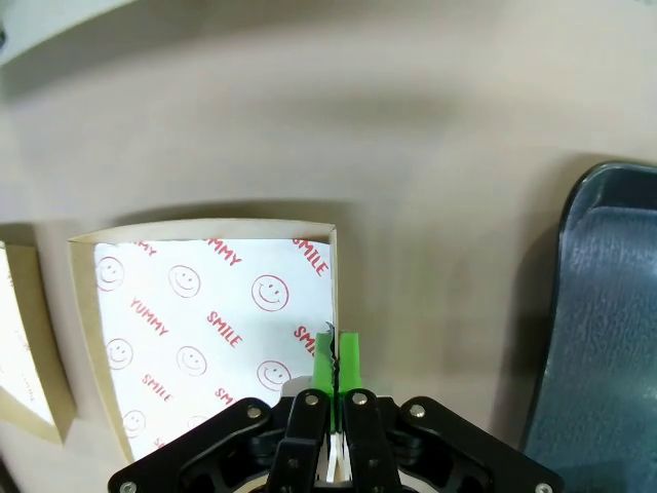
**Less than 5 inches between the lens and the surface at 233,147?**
no

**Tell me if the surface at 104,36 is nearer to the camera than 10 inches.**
yes

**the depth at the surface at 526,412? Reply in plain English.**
The camera sees the surface at 526,412 at a depth of 7 inches.

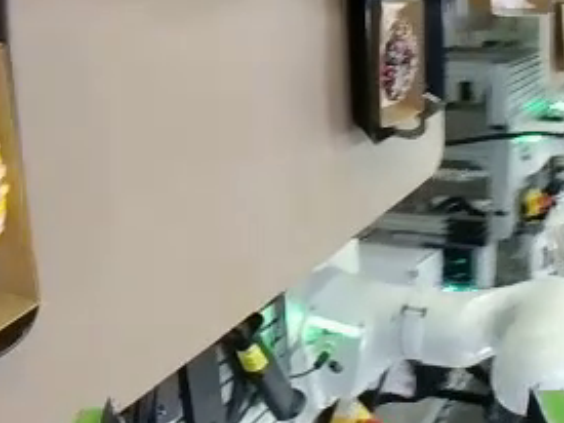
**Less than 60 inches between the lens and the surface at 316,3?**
yes

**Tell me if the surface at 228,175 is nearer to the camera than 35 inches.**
yes

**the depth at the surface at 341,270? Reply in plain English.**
The camera sees the surface at 341,270 at a depth of 44 inches.

